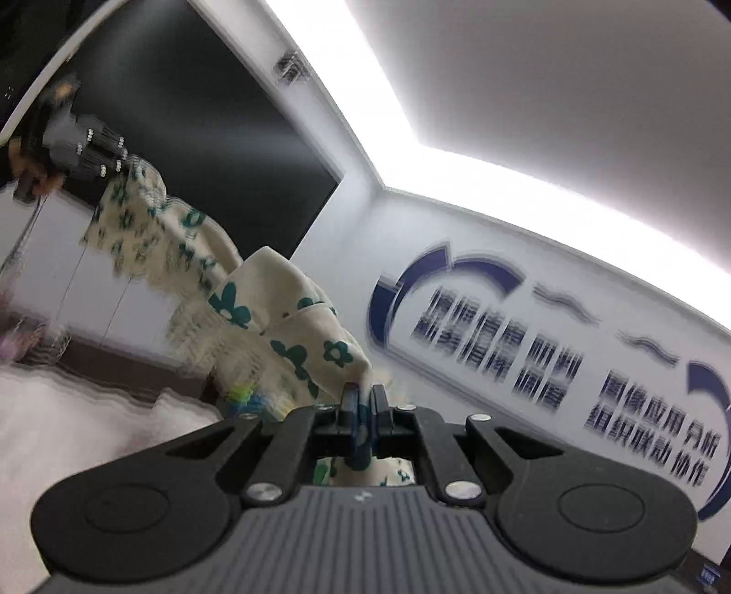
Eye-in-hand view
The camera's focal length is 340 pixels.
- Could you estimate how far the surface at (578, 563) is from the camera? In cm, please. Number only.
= 3.6
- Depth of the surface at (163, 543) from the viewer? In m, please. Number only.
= 0.040
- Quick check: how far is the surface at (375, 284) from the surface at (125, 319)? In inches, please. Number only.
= 85.3
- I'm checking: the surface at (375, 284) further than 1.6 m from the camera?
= Yes
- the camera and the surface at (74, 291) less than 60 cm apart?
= No
